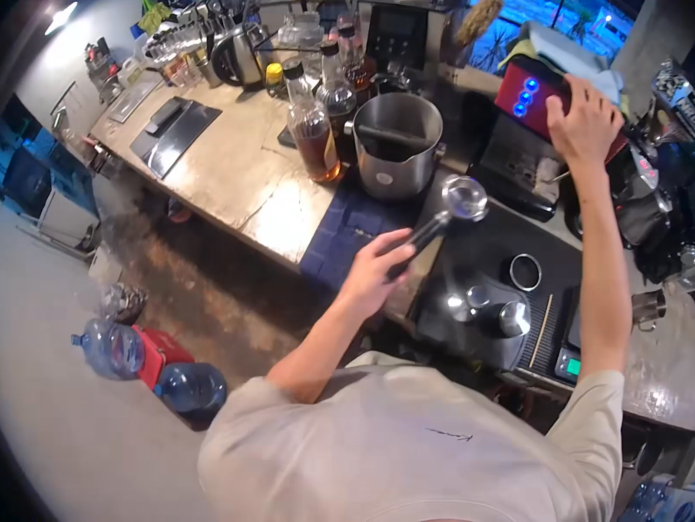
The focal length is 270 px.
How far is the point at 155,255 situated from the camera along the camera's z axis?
1.793 m

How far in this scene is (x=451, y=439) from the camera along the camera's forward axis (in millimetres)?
203

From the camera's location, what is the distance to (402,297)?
0.466 m

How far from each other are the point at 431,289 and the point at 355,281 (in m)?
0.158

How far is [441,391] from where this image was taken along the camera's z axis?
34.6cm

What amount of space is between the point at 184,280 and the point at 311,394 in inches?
65.18

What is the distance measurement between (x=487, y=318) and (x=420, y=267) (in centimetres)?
15.5

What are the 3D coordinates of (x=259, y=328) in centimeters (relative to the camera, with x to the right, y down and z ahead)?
(-53.0, 39.5, 149.8)

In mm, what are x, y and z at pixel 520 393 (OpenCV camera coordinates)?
(847, 679, 1012)

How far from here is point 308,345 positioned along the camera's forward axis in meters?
0.379

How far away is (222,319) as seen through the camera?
1.527 m

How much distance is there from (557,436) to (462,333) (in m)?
0.246

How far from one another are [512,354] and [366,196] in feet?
1.357

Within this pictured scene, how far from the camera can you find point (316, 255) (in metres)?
0.504

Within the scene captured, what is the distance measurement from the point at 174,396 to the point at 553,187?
1724mm

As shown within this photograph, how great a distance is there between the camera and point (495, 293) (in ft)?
1.407

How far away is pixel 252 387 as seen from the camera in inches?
13.75

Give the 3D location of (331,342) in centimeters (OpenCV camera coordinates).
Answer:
(-2.4, 11.6, 36.9)
